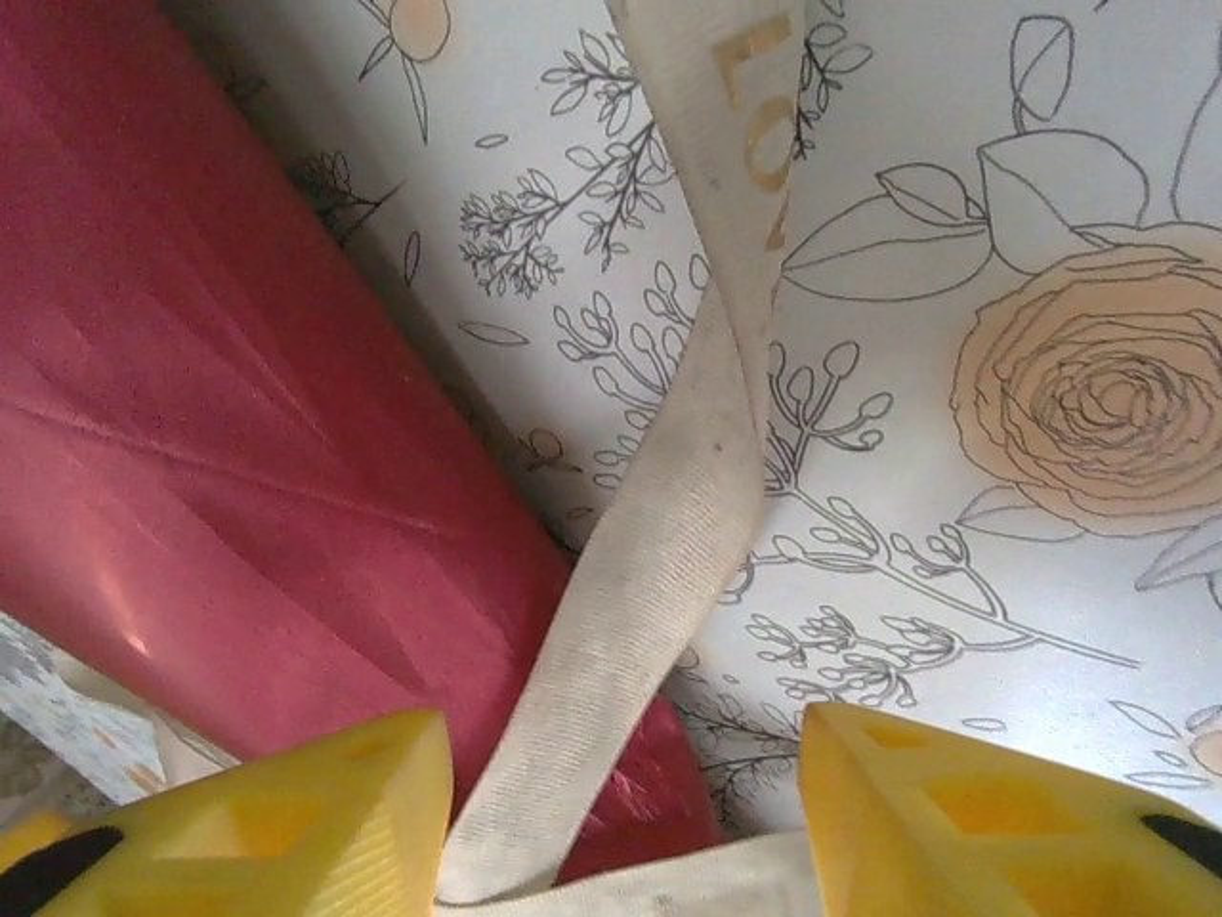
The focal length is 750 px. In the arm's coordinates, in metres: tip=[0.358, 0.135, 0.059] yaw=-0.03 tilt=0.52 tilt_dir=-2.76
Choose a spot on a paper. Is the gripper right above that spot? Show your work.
Paper: pixel (230, 421)
Where the gripper would land: (727, 561)
Offset right in the picture ≈ -0.062 m
Offset up in the picture ≈ 0.029 m
Picture right, in the arm's axes = (cos(yaw), sin(yaw)) = (cos(-0.03), sin(-0.03)) = (1.000, -0.030)
Picture up, in the arm's axes = (-sin(yaw), cos(yaw)) = (0.030, 1.000)
Move = offset right × picture right + offset up × picture up = -0.062 × (1.000, -0.030) + 0.029 × (0.030, 1.000) = (-0.061, 0.031) m
Target = tip + move = (0.358, 0.135) + (-0.061, 0.031) = (0.297, 0.166) m
Length of the move = √((-0.061)² + 0.031²) = 0.068 m
Lined up (within 0.02 m)? 0.068 ≥ 0.02, so no
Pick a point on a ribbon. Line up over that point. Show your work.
Ribbon: pixel (699, 438)
Where the gripper would land: (727, 561)
Offset right in the picture ≈ -0.008 m
Offset up in the picture ≈ 0.020 m
Picture right, in the arm's axes = (cos(yaw), sin(yaw)) = (cos(-0.03), sin(-0.03)) = (1.000, -0.030)
Picture up, in the arm's axes = (-sin(yaw), cos(yaw)) = (0.030, 1.000)
Move = offset right × picture right + offset up × picture up = -0.008 × (1.000, -0.030) + 0.020 × (0.030, 1.000) = (-0.007, 0.020) m
Target = tip + move = (0.358, 0.135) + (-0.007, 0.020) = (0.351, 0.155) m
Length of the move = √((-0.007)² + 0.020²) = 0.021 m
Lined up before the move (within 0.02 m)? 0.021 ≥ 0.02, so no
